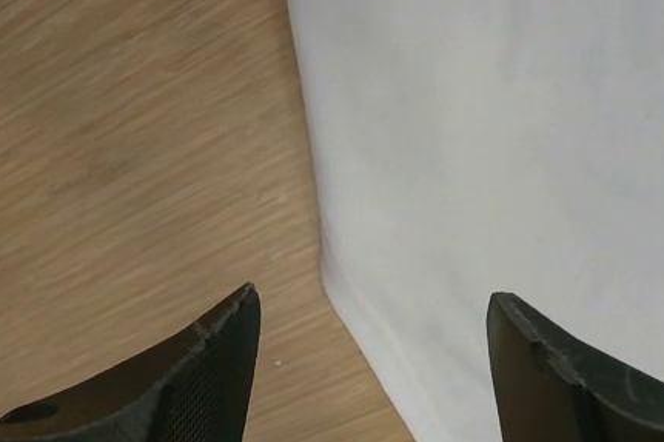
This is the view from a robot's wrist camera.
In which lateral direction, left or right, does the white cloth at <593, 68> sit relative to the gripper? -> Right!
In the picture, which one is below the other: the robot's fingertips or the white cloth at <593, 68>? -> The robot's fingertips.
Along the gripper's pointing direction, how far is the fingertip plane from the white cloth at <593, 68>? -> 121 millimeters forward.
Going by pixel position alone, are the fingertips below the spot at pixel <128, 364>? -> No.
